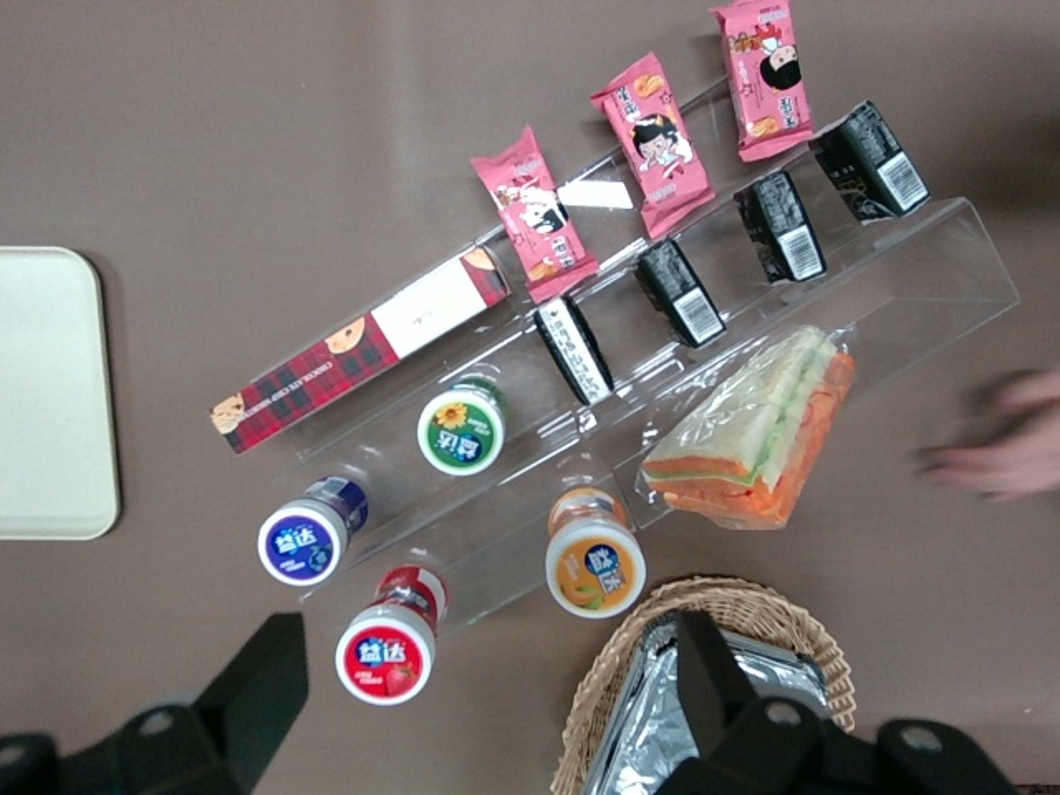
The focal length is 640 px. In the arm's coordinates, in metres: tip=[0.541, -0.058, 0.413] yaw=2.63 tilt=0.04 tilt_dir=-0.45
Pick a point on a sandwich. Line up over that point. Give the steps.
Sandwich: pixel (756, 444)
Going straight down, the gripper lands at: (544, 400)
Error right in the image: about 0.114 m
Error up in the image: about 0.005 m (measured parallel to the ground, though from here the point appears below the landing spot)
Image right, in the arm's axes = (cos(yaw), sin(yaw)) = (cos(2.63), sin(2.63)) = (-0.872, 0.490)
Image up, in the arm's axes = (-sin(yaw), cos(yaw)) = (-0.490, -0.872)
Move = error right * image right + error up * image up = 0.114 * (-0.872, 0.490) + 0.005 * (-0.490, -0.872) = (-0.102, 0.051) m
Target = tip + move = (0.541, -0.058) + (-0.102, 0.051) = (0.439, -0.007) m
Distance to move = sqrt((-0.102)^2 + 0.051^2) = 0.114 m
Lined up before moving (within 0.02 m)? 0.114 >= 0.02, so no
